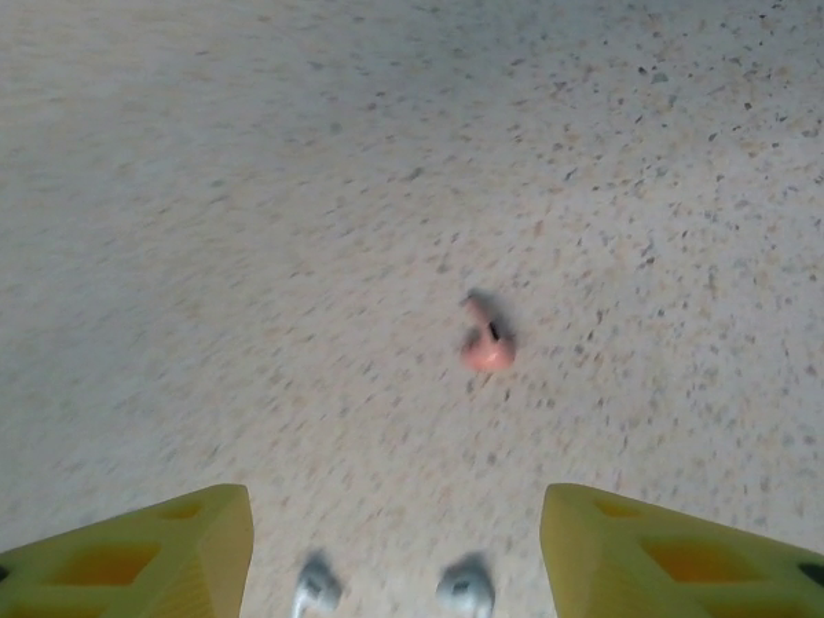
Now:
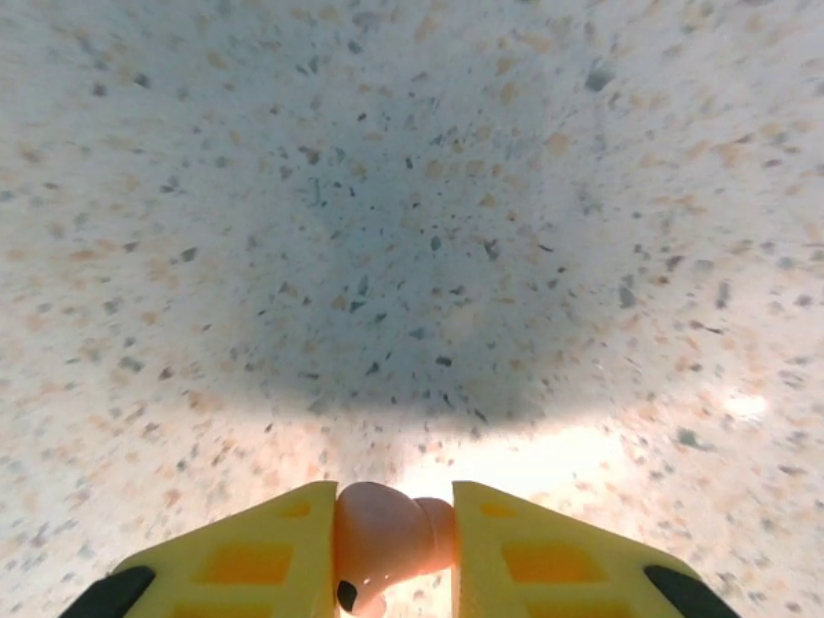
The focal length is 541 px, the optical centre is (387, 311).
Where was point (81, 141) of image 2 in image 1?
[283, 289]
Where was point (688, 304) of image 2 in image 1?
[493, 396]
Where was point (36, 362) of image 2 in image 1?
[240, 370]
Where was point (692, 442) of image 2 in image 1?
[494, 461]
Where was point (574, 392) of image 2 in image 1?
[446, 426]
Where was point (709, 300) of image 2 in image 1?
[501, 395]
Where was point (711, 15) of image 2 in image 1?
[502, 288]
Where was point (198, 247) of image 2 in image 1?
[314, 336]
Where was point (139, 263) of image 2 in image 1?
[291, 338]
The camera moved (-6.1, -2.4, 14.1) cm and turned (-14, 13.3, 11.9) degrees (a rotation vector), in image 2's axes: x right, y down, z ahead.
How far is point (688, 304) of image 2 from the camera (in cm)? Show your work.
Match in image 1: (493, 396)
Lens distortion: small
Without the rotation = (493, 396) rotated by (14, -13.3, -11.9) degrees = (367, 253)
Disparity in x = 367 − 688 = -321 px
Pixels from centre = 367 − 387 = -20 px
Depth = (focal length × move right − pixels from centre × move ahead) ÷ disparity = (541 × (-6.1) − (-20) × 14.1) ÷ (-321) = (-3300.1 − (-282)) ÷ (-321) = -3018.1 ÷ (-321) = 9.4 cm
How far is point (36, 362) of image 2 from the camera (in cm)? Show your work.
Match in image 1: (240, 370)
Lens distortion: small
Without the rotation = (240, 370) rotated by (14, -13.3, -11.9) degrees = (98, 283)
Disparity in y = 283 − 362 = -79 px
Pixels from centre = 283 − 311 = -28 px
Depth = (focal length × move down − pixels from centre × move ahead) ÷ disparity = (541 × (-2.4) − (-28) × 14.1) ÷ (-79) = (-1298.4 − (-394.8)) ÷ (-79) = -903.6 ÷ (-79) = 11.4 cm
